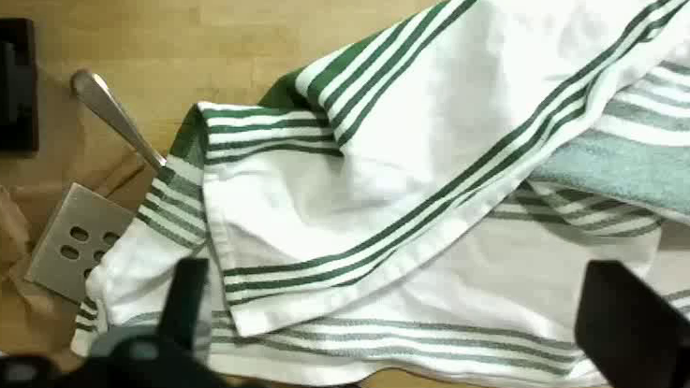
1. is the point at (402,0) closer than 1.1 meters to the camera
Yes
2. what depth is the point at (84,308) at
Use a full sentence.
The image puts the point at (84,308) at a depth of 0.517 meters.
3. Estimate the distance from the camera to the point at (415,352). Use a full sentence.
The depth at the point at (415,352) is 0.524 meters.
4. I want to know how far the point at (415,352) is from the point at (84,308). Use a full sentence.
From the point at (415,352) to the point at (84,308) it is 0.258 meters.
5. Camera distance of the point at (2,185)? Use a full sentence.
The image puts the point at (2,185) at a depth of 0.514 meters.
6. Looking at this photo, what's the depth of the point at (106,387)? Use a full sentence.
The point at (106,387) is at a depth of 0.107 meters.
